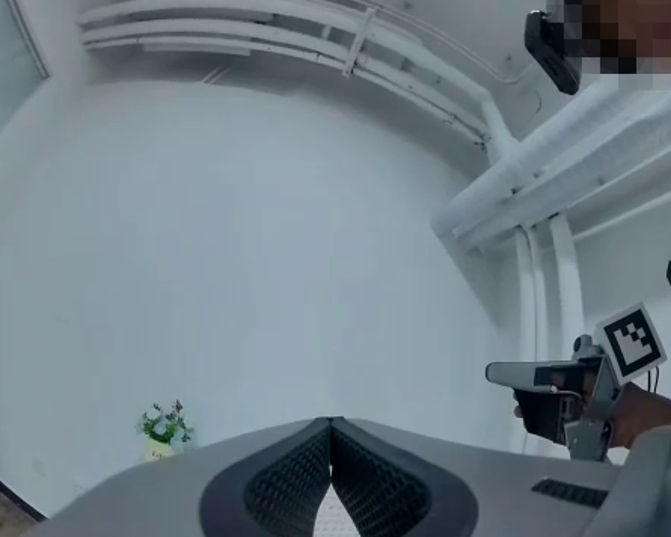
Query: Work out how far the point at (148, 236) is from the camera's viewpoint.
Options: 1157 millimetres | 788 millimetres
Result: 788 millimetres
Query: What's the depth of the point at (321, 169) in this frame?
Options: 1156 millimetres | 562 millimetres
Result: 1156 millimetres
Query: distance the point at (284, 287) and the point at (148, 236)
Options: 617 millimetres | 421 millimetres
Result: 617 millimetres
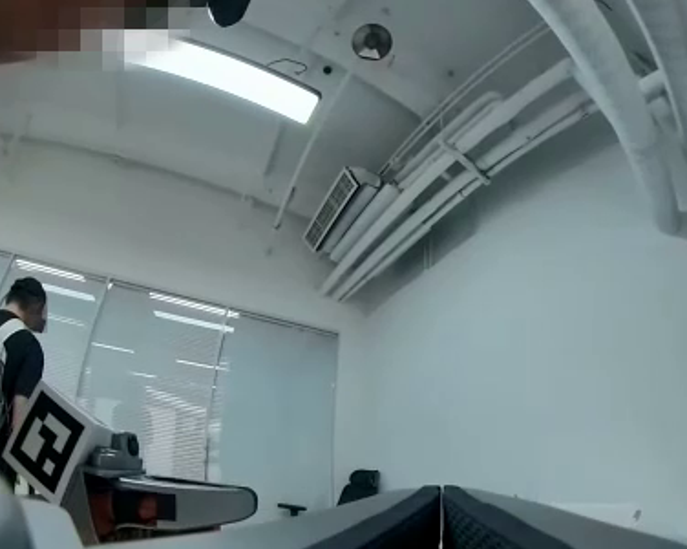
Query: Work out how far the point at (496, 266) is from the camera's viewpoint.
Options: 1589 millimetres | 735 millimetres
Result: 1589 millimetres
Query: What's the depth of the point at (276, 365) in this frame?
Options: 2544 millimetres | 1646 millimetres
Result: 2544 millimetres
Query: distance the point at (496, 266) and the point at (221, 150)
Options: 286 millimetres | 2623 millimetres | 599 millimetres | 1253 millimetres
Result: 2623 millimetres
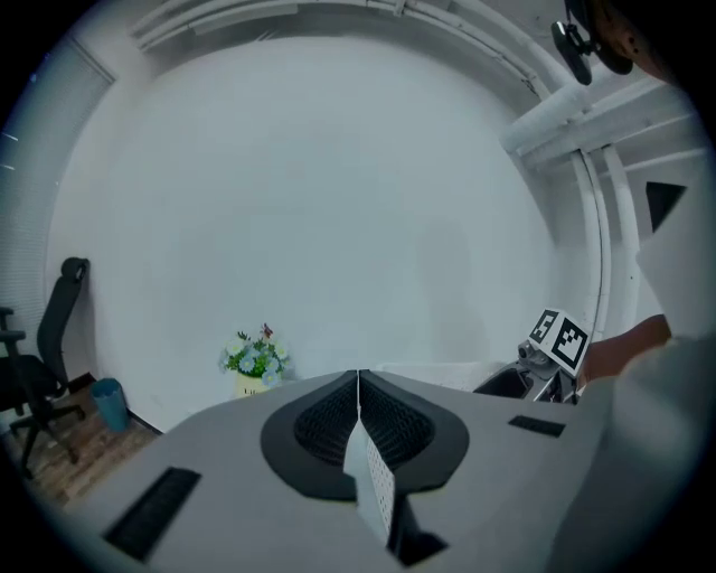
Query: Work out how far the point at (454, 204) is from the camera's viewpoint.
Options: 313 millimetres | 558 millimetres
Result: 558 millimetres
Query: What's the depth of the point at (380, 348) in this frame?
Options: 541 millimetres | 801 millimetres | 1185 millimetres
Result: 541 millimetres
Query: distance the point at (219, 178) and the point at (288, 296)
Options: 500 millimetres | 2369 millimetres | 1089 millimetres | 230 millimetres
Result: 500 millimetres
